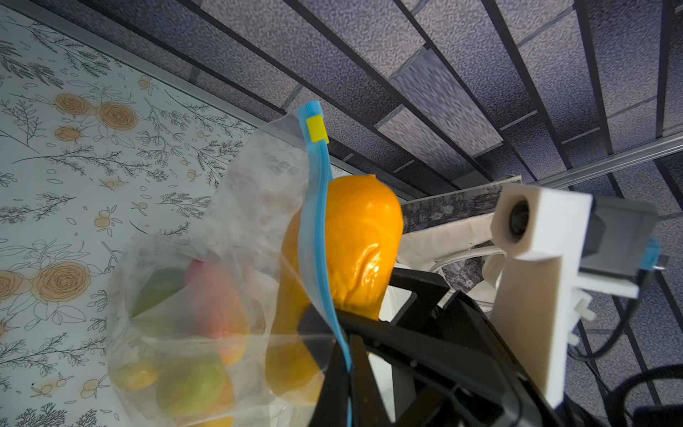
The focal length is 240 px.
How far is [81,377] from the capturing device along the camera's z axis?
241 millimetres

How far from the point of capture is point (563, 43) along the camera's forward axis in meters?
0.39

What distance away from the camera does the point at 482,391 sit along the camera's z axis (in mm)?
88

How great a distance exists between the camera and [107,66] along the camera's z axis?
332 millimetres

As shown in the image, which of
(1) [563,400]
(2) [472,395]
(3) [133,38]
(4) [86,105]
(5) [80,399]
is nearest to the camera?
(2) [472,395]

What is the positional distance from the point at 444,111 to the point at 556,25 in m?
0.19

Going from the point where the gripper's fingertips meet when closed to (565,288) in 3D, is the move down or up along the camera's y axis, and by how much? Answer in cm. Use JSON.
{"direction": "up", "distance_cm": 2.2}

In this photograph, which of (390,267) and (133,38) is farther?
(133,38)

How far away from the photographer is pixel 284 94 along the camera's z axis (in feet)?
1.49

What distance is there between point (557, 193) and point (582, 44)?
0.49m

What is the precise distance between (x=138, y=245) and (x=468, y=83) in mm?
577

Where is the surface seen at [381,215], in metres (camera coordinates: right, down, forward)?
(0.017, 0.001, 0.111)

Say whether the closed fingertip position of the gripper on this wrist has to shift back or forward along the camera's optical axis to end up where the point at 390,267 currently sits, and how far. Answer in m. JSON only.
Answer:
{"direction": "forward", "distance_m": 0.022}

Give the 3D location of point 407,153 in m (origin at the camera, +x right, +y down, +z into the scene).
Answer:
(0.166, -0.145, 0.632)

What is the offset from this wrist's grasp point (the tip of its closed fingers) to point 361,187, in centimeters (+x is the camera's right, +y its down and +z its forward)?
(0.8, -6.1, 2.0)

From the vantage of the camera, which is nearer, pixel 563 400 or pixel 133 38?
pixel 563 400

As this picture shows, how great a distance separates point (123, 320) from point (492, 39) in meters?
0.62

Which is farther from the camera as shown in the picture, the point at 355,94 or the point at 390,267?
the point at 355,94

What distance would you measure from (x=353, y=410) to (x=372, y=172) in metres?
0.66

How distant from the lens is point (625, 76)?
445 millimetres

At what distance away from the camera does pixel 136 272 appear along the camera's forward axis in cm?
28.8

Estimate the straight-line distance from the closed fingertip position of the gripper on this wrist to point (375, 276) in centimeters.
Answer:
3.0

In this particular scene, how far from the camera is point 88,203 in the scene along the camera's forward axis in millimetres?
280

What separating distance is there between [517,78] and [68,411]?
0.75 meters

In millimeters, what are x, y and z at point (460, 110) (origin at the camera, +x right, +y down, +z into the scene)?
(244, -202, 507)

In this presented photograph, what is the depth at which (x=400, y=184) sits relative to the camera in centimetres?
76.6

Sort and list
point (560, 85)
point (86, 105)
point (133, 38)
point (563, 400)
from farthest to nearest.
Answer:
point (560, 85) → point (133, 38) → point (86, 105) → point (563, 400)
